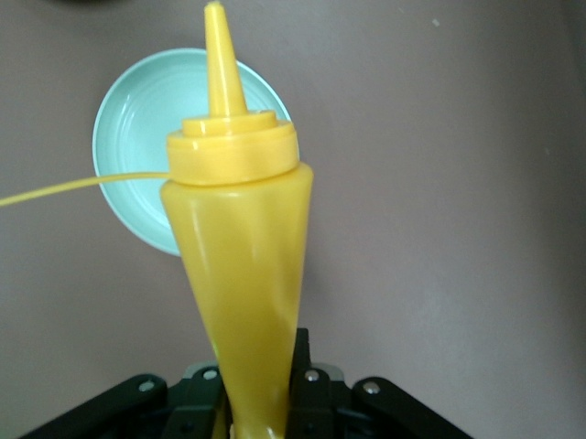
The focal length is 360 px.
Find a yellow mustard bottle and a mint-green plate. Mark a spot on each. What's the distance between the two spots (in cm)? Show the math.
Yellow mustard bottle: pixel (236, 192), depth ≈ 8.4 cm
Mint-green plate: pixel (161, 91), depth ≈ 33.9 cm
Difference in the image plane ≈ 16.5 cm
Depth difference = 33.9 - 8.4 = 25.5 cm
Straight-line distance = √(difference in the image plane² + depth difference²) = √(16.5² + 25.5²) = 30.4 cm
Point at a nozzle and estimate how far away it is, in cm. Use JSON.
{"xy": [224, 86], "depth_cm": 8.6}
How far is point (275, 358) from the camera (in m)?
0.106
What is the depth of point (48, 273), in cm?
39.8
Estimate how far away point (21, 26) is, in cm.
33.2
